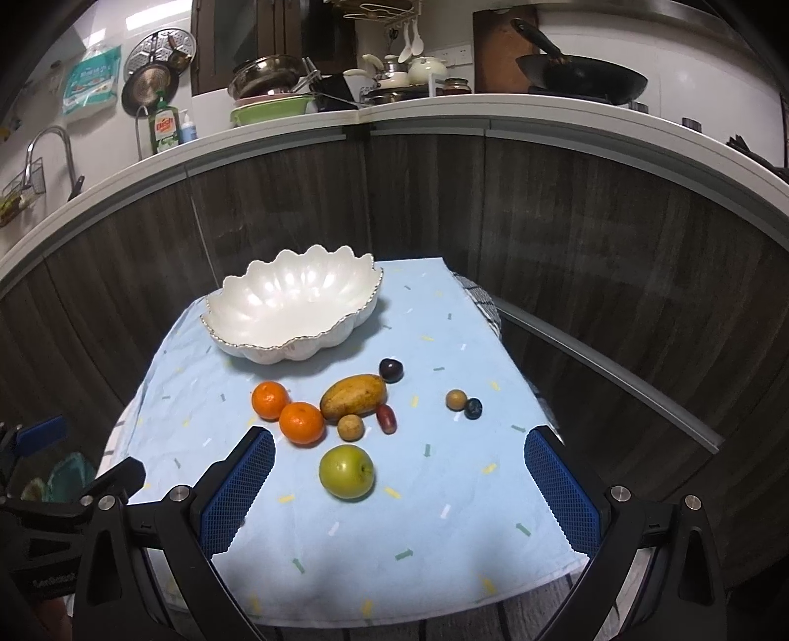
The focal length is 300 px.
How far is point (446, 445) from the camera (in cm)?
28.5
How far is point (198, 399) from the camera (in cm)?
34.1
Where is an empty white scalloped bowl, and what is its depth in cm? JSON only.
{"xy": [237, 306], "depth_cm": 46.7}
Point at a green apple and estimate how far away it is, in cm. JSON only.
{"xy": [345, 472], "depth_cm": 22.9}
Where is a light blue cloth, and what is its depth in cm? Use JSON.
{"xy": [444, 503], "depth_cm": 23.6}
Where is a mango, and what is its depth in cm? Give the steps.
Pixel: (353, 395)
Endpoints: (319, 403), (386, 390)
Size in the image = √((386 − 319)² + (403 − 390)²) = 68 px
True size ≈ 7.2 cm
Depth = focal length × true size ÷ size in the image = 300 × 7.2 ÷ 68 = 31.8 cm
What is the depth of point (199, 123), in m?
0.697
